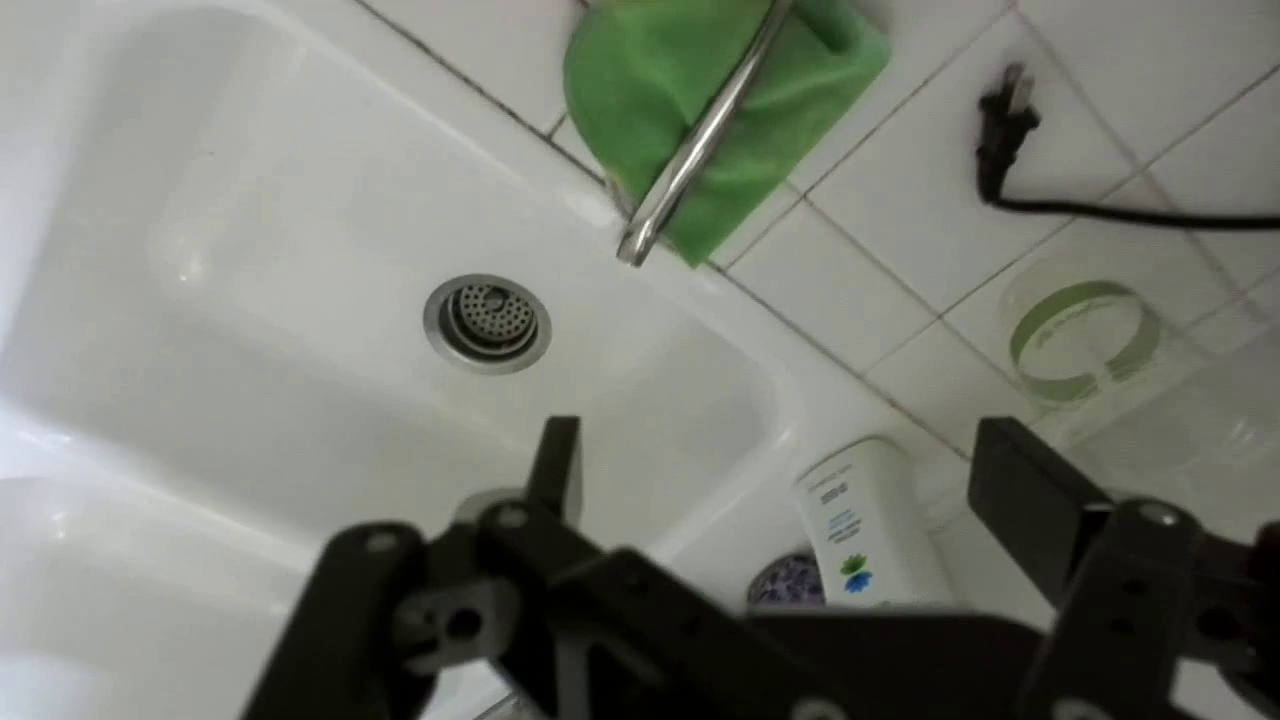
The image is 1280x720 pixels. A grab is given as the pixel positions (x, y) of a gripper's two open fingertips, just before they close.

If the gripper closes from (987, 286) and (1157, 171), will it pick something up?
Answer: No

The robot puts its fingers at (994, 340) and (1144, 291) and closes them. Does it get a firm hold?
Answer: Yes

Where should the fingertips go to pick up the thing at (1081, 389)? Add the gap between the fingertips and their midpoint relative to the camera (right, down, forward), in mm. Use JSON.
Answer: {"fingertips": [[989, 360], [1147, 267]], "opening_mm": 84, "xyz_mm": [218, -23, 378]}

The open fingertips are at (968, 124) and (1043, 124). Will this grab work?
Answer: Yes

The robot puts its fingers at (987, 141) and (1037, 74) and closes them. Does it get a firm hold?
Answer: No

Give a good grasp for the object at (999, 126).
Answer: [[938, 147], [1079, 111]]

